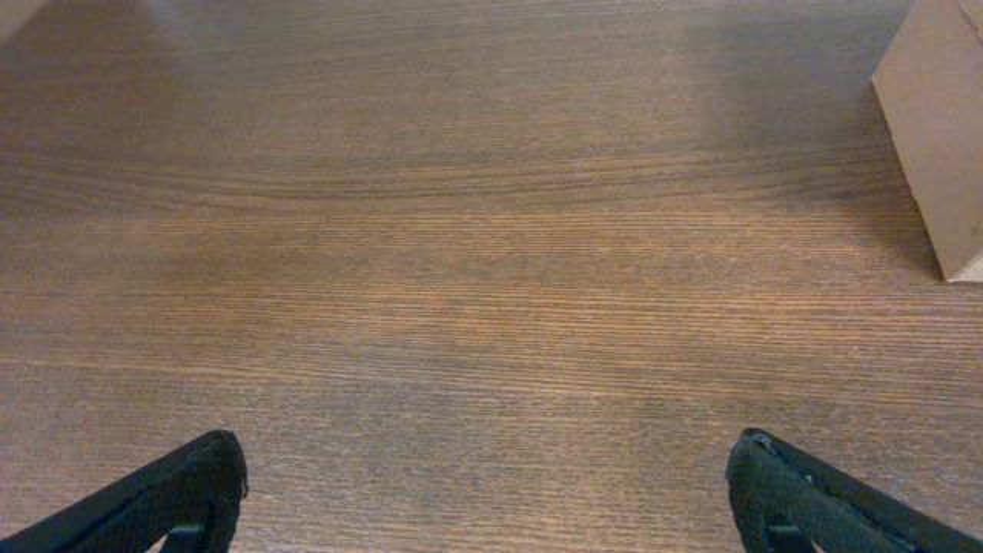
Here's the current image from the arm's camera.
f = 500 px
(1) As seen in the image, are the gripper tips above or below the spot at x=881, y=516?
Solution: above
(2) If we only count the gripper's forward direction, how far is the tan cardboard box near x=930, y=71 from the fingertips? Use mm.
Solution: about 165 millimeters
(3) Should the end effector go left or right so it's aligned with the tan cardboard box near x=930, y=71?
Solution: right
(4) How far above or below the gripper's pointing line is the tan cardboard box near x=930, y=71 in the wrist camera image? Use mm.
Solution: 58 millimeters up
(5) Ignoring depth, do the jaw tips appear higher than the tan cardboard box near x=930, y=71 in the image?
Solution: no
